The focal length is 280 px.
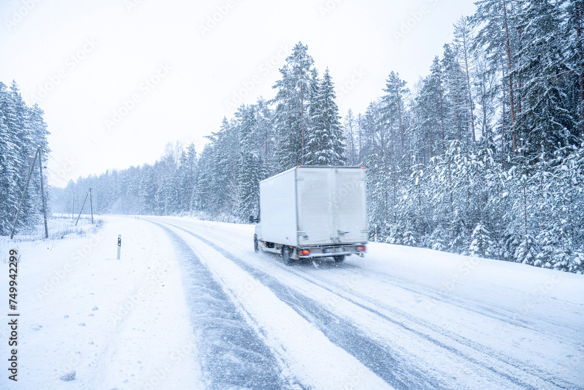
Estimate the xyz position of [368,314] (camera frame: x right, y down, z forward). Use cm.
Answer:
(137, 215, 507)

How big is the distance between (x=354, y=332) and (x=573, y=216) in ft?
33.1

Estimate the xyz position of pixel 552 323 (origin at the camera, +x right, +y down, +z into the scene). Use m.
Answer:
(4.23, 2.08, 4.59)

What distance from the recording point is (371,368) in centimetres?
333

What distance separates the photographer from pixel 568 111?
36.7 ft

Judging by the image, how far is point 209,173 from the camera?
5225 centimetres

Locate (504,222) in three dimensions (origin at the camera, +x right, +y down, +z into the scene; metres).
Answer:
(10.09, 1.30, 13.39)

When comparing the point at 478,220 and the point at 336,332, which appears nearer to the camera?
the point at 336,332

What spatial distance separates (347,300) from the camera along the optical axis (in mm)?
5922

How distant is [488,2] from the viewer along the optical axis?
573 inches

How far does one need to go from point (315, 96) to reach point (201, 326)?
22.5 m

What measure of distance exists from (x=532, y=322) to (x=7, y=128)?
35.5 metres

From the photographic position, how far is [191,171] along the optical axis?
65.8 m

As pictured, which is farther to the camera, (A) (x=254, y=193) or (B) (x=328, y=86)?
(A) (x=254, y=193)

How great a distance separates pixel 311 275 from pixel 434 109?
23.8 metres

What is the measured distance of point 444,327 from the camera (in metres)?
4.46

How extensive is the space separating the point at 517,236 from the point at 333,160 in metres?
13.8

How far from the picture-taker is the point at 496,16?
14.2m

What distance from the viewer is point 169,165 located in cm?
7431

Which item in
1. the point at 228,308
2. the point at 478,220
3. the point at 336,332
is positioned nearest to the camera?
the point at 336,332

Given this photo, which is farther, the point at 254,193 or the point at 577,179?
the point at 254,193

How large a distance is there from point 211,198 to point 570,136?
46254 millimetres

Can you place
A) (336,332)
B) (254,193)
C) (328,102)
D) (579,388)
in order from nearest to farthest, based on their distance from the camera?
(579,388) → (336,332) → (328,102) → (254,193)
